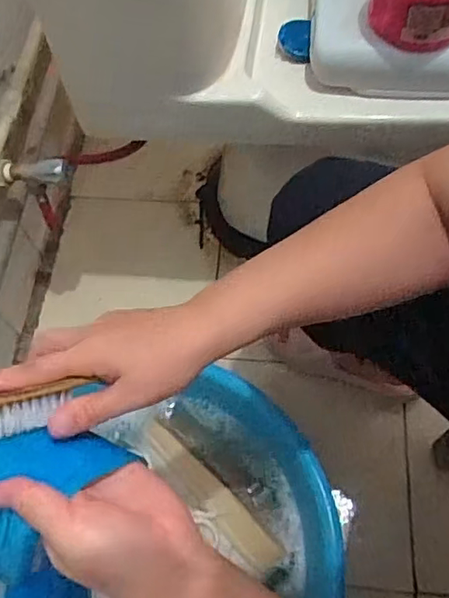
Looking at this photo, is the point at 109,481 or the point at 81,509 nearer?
the point at 81,509

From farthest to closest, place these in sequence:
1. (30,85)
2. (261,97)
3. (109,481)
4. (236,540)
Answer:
(30,85) > (236,540) > (261,97) > (109,481)

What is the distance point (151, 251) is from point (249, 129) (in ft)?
1.382

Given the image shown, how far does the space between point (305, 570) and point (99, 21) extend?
65.3 centimetres

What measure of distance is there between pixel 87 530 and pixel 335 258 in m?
0.226

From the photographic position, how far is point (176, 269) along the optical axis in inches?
39.57

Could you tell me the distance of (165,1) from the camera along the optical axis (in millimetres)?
509

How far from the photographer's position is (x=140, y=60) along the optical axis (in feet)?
1.841

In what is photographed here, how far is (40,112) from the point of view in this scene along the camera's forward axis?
87.5cm

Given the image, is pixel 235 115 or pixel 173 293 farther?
pixel 173 293

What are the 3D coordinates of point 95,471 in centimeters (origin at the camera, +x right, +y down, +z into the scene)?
(-7.9, 10.5, 35.9)

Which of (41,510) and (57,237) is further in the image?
(57,237)

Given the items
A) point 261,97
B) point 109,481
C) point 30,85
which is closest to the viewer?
point 109,481

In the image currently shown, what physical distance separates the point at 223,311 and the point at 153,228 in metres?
0.684

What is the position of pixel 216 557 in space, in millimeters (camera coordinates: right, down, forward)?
(-5, 146, 336)

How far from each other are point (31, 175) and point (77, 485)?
1.613ft

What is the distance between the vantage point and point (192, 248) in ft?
3.356

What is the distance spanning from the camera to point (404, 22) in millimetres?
537

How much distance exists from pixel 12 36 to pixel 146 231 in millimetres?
385

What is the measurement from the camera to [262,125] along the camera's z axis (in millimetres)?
634

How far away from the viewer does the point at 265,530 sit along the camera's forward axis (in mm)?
733

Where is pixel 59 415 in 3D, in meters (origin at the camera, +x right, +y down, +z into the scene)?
(-0.102, 0.072, 0.359)

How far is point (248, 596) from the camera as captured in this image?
323mm
